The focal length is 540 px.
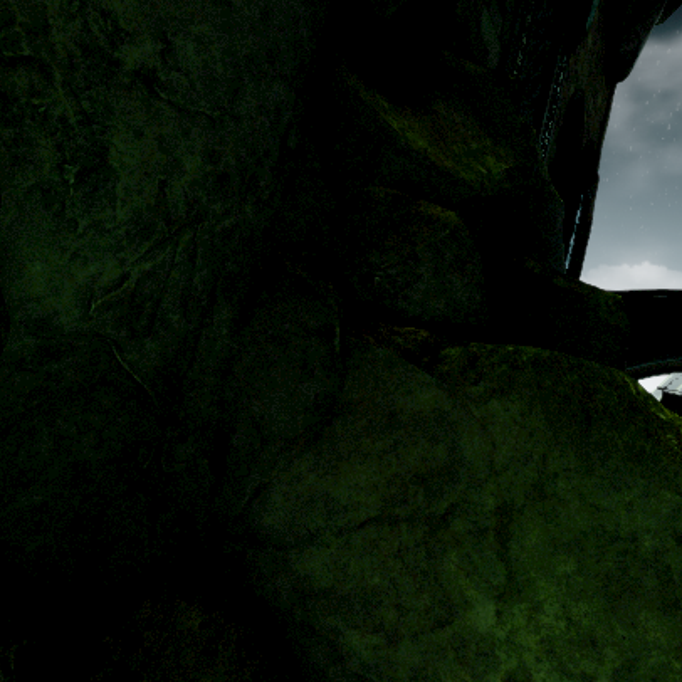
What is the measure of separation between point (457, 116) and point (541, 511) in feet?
15.9

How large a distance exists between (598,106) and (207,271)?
20.8 m

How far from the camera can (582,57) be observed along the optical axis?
16.8 m

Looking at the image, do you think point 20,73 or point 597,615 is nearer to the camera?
point 20,73

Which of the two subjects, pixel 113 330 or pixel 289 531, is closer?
pixel 113 330

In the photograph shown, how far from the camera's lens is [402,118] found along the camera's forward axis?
213 inches

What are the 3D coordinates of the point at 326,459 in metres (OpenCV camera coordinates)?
(-0.11, 0.73, 3.31)

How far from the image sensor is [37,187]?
2504mm

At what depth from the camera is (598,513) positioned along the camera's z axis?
3122mm

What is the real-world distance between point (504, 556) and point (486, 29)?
9406 mm

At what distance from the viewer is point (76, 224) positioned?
106 inches

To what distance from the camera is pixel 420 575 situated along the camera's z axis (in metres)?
2.93

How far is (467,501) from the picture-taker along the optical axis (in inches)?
121

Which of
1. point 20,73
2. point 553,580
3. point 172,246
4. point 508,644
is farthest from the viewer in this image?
point 172,246

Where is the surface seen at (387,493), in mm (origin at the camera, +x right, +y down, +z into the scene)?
(250, 892, 3175)

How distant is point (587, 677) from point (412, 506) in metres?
1.11

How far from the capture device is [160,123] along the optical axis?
2.98m

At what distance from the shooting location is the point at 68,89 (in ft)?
8.25

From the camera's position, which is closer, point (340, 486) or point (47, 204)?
point (47, 204)

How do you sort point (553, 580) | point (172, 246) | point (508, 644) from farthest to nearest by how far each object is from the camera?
point (172, 246)
point (553, 580)
point (508, 644)

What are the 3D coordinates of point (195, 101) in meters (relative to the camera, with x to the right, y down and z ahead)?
(-0.88, -1.43, 3.16)

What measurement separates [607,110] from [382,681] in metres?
23.0

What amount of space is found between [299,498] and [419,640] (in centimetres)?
98
